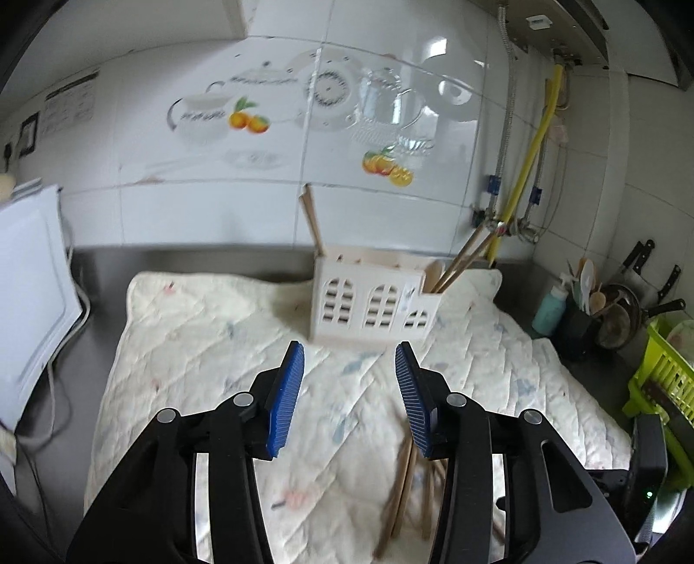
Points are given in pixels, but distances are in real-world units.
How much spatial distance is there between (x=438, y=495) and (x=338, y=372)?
0.21 metres

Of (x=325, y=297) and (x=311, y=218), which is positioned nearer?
(x=311, y=218)

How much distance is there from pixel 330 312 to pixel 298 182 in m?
0.21

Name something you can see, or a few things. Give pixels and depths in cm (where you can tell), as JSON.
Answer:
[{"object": "green bottle", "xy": [549, 310], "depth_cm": 50.3}, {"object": "green rack", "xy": [663, 364]}]

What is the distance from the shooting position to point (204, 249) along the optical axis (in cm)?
38.9

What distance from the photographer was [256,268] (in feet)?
1.40

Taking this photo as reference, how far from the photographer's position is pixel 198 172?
1.140ft

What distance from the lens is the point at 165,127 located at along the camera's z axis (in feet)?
0.96

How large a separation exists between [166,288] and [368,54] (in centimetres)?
51.6

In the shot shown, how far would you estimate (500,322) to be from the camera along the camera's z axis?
1.743ft

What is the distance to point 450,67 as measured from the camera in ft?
1.18

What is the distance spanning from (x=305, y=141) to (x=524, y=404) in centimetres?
53.5

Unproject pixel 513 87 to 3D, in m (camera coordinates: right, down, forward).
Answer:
(0.322, -0.379, 0.347)

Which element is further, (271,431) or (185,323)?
(185,323)

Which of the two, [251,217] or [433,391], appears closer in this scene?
[433,391]

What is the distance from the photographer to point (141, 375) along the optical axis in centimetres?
26.0

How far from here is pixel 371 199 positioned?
452 mm

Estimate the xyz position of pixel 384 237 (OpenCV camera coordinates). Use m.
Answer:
(0.065, -0.081, 0.494)
